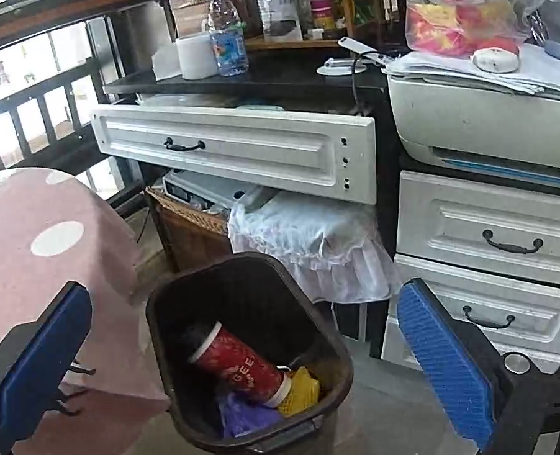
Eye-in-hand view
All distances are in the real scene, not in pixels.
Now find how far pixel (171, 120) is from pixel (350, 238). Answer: Best guess: 43 centimeters.
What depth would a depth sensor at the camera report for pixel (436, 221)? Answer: Approximately 63 centimeters.
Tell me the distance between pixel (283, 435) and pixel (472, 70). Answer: Around 49 centimeters, point to point.
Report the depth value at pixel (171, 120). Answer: It's roughly 75 centimeters from the lens.
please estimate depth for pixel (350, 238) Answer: 72 centimeters from the camera.
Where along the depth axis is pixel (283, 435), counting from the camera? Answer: It's about 35 centimeters away.
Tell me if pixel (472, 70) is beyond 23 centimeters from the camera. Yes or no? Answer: yes
